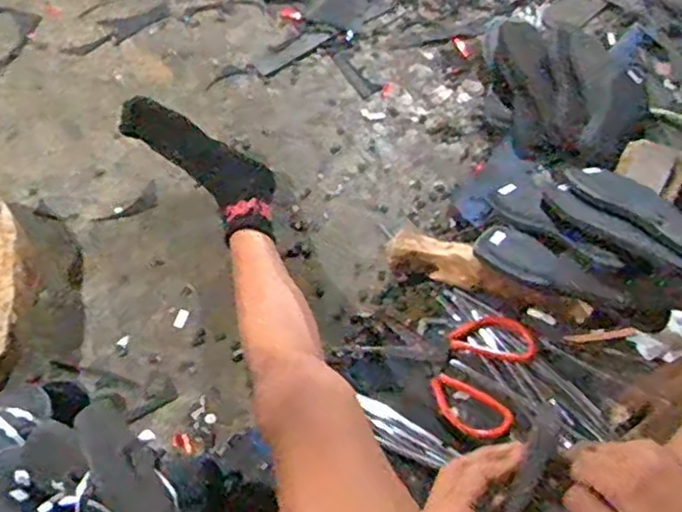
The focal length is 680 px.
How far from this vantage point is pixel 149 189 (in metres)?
0.97

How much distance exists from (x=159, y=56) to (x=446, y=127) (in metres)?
0.48

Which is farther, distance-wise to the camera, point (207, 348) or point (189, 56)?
point (189, 56)

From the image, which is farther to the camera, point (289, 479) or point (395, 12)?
point (395, 12)

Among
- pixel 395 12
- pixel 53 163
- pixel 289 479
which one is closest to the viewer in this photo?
pixel 289 479

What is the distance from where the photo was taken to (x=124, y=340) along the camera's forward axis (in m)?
0.87

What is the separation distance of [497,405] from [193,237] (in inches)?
17.95

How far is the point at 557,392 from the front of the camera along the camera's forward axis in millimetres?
818

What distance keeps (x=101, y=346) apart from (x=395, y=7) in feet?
2.56

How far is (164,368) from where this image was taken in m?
0.86

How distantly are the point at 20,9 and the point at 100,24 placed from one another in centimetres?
12.4

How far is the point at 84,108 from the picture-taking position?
1.05 metres

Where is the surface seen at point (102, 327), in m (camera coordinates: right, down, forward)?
(-0.307, 0.092, 0.878)

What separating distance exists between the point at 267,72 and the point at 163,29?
0.20m

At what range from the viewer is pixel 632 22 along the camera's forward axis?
1.17 metres

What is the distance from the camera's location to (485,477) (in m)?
0.44

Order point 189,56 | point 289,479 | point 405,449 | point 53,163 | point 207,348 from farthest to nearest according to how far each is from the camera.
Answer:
point 189,56 → point 53,163 → point 207,348 → point 405,449 → point 289,479

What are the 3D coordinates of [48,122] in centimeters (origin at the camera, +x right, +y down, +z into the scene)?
(-44.8, -20.4, 104.6)

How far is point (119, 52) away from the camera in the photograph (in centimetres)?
112.6

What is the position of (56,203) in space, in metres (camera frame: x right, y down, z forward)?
(-0.401, -0.074, 0.962)

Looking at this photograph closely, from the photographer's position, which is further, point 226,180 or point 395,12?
point 395,12

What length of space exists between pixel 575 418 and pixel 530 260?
0.20 meters

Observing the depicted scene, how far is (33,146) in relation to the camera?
103.0 centimetres
